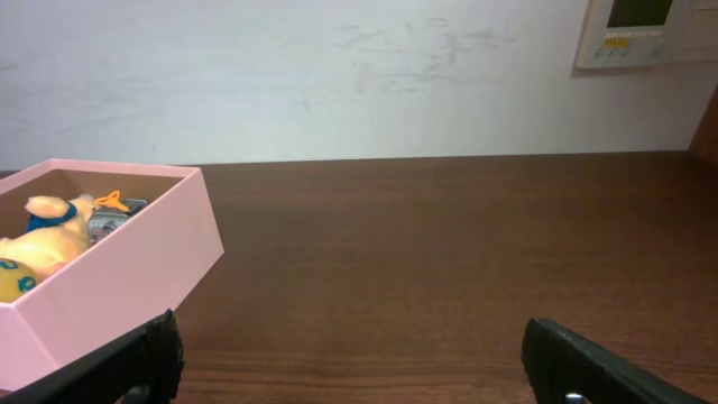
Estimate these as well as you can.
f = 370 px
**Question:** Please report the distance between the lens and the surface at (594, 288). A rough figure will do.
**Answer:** about 34cm

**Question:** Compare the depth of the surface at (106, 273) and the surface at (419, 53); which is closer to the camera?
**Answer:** the surface at (106, 273)

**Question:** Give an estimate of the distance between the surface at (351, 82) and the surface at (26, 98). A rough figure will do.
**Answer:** about 52cm

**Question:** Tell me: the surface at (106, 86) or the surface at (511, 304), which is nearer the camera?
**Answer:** the surface at (511, 304)

